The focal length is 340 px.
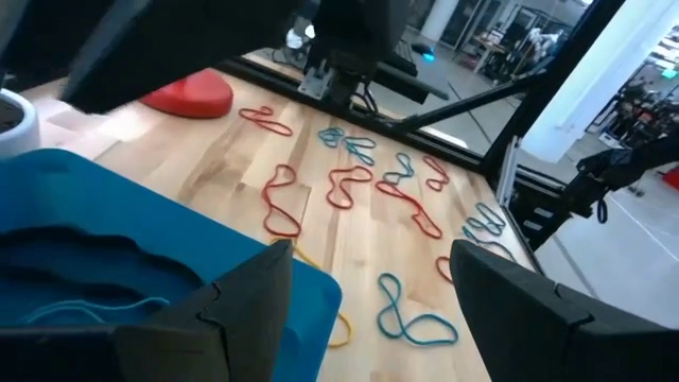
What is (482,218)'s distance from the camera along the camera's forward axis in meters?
0.633

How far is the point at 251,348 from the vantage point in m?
0.070

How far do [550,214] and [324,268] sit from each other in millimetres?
678

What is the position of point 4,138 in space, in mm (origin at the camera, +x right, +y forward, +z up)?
(-226, 228, 38)

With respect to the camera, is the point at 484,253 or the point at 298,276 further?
the point at 298,276

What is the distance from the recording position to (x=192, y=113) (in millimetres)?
519

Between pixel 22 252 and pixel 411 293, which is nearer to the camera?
pixel 22 252

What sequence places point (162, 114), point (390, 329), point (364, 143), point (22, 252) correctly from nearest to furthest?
point (22, 252) → point (390, 329) → point (162, 114) → point (364, 143)

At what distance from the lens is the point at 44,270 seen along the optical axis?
0.828 ft

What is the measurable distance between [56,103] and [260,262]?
1.579 feet

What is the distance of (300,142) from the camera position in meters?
0.600

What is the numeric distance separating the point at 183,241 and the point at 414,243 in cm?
31.5

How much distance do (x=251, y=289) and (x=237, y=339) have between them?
0.011 metres

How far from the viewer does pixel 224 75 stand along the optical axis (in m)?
0.688

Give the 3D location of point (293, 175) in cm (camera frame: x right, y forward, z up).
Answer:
(-7.3, 51.2, 3.0)

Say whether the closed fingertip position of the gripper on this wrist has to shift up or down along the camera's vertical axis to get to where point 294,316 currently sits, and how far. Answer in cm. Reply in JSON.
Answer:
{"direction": "down", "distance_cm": 8.4}

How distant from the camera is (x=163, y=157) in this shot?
423mm

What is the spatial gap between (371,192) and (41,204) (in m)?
0.409

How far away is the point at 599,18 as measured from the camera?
0.604 meters

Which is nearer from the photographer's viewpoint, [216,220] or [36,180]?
[36,180]

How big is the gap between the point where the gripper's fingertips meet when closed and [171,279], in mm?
236

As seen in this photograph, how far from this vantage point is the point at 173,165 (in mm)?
420

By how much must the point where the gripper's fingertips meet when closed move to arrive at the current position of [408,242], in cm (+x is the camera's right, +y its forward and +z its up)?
(8.4, 37.9, -4.7)

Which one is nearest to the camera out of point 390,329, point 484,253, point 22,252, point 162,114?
point 484,253

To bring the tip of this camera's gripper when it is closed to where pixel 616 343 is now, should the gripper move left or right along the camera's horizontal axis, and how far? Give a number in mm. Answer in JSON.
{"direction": "right", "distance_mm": 30}

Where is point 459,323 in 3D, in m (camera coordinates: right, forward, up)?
(0.134, 0.393, -0.146)

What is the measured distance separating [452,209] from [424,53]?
1026mm
